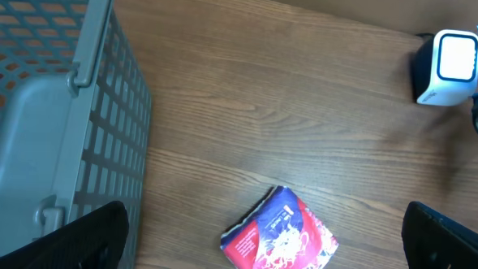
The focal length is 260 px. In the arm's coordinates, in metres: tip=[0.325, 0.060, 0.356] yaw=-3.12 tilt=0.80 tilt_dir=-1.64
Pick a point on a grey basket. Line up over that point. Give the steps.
Grey basket: at (76, 98)
Where the gripper would land: (240, 215)
Offset right in the picture ≈ -0.138 m
Offset up in the picture ≈ 0.087 m
Picture right, in the arm's axes = (cos(yaw), sin(yaw)) = (cos(-3.12), sin(-3.12)) = (-1.000, -0.022)
Picture up, in the arm's axes = (-sin(yaw), cos(yaw)) = (0.022, -1.000)
Move = offset right × picture right + offset up × picture up = -0.138 × (-1.000, -0.022) + 0.087 × (0.022, -1.000) = (0.140, -0.084) m
Target = tip + move = (0.325, 0.060) + (0.140, -0.084) = (0.465, -0.024) m
Distance to move = √(0.140² + (-0.084)²) = 0.163 m
Lined up to begin with (within 0.02 m)? 0.163 ≥ 0.02, so no
